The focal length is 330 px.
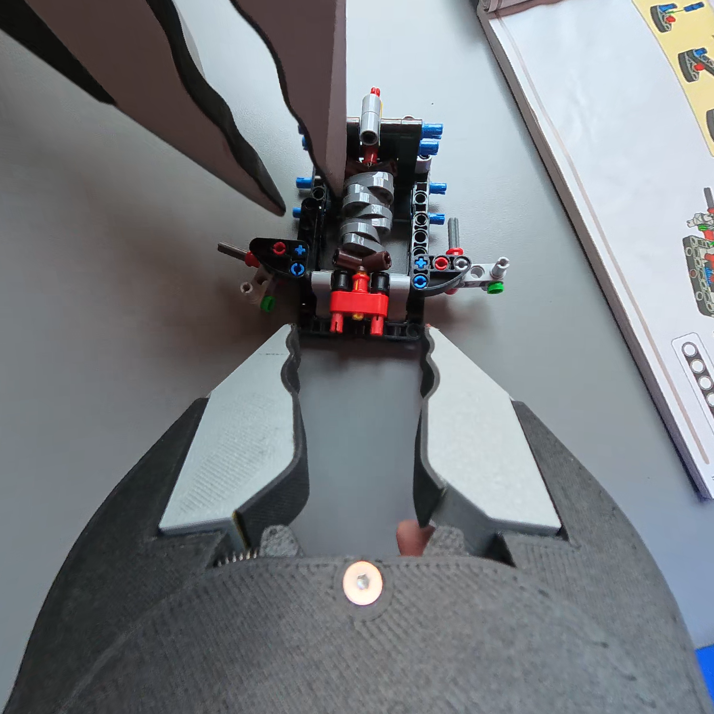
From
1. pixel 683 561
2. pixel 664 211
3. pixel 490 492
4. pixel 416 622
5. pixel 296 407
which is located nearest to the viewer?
pixel 416 622

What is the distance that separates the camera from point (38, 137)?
167 millimetres

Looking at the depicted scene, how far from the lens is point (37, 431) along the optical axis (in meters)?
0.146

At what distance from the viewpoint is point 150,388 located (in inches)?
5.89

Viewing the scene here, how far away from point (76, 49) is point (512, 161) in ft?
0.572

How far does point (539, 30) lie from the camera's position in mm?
173

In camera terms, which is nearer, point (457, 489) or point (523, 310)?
point (457, 489)

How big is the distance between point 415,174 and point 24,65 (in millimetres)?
212

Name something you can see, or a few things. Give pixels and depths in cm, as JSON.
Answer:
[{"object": "red connector block", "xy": [359, 303], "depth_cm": 12.8}, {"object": "light grey pin", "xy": [370, 119], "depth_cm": 12.2}, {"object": "grey table", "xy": [99, 349], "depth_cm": 15.2}, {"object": "instruction booklet", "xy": [628, 232], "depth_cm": 15.8}, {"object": "lego model", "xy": [363, 244], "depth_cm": 12.7}]

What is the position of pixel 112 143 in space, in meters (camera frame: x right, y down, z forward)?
(-0.123, -0.107, 0.167)

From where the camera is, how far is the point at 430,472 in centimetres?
7.1

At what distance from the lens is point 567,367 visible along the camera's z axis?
15.3 centimetres

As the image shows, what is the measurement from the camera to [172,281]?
157mm

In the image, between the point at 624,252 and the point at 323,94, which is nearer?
the point at 323,94

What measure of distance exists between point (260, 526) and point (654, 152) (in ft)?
0.790

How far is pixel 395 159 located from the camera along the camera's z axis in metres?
0.136

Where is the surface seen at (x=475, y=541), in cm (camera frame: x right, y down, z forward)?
(2.4, 3.7, 6.5)

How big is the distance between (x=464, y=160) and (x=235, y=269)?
0.129 metres
